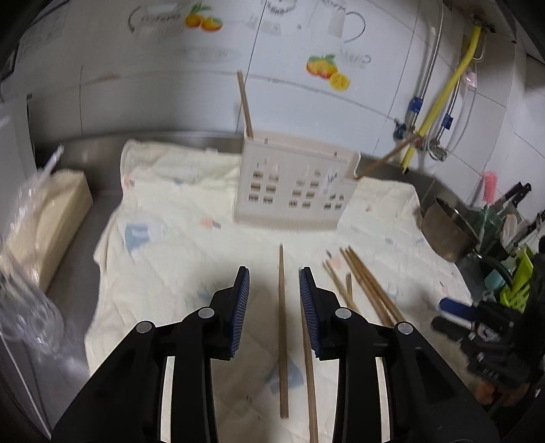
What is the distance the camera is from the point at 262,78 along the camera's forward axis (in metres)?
0.303

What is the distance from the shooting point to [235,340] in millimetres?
73

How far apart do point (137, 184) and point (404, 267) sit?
518 millimetres

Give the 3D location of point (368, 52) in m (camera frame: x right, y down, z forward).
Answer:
(0.188, -0.337, 0.288)

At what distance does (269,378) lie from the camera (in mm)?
168

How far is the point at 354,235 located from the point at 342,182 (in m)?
0.125

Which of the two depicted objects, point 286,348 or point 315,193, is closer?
point 286,348

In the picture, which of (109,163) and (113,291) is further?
(109,163)

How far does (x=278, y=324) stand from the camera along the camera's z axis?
0.725 ft

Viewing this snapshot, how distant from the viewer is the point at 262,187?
0.297 metres

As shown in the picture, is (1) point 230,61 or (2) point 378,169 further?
(2) point 378,169

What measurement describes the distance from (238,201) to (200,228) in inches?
2.83

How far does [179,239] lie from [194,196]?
0.321 feet

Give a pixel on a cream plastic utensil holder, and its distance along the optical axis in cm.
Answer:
(292, 184), 29.7 cm

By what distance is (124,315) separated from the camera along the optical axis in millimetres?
172

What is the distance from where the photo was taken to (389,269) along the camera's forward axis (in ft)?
1.078

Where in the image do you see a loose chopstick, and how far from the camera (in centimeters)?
(282, 327), 21.9 centimeters

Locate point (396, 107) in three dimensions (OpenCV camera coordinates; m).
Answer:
(0.290, -0.267, 0.383)

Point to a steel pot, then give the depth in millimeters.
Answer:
(446, 228), 367 millimeters

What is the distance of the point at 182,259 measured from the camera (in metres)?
0.257

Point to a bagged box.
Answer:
(44, 218)

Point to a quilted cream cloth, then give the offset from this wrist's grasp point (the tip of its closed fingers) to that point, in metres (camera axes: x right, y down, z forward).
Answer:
(163, 258), offset (-0.147, 0.016, 0.117)
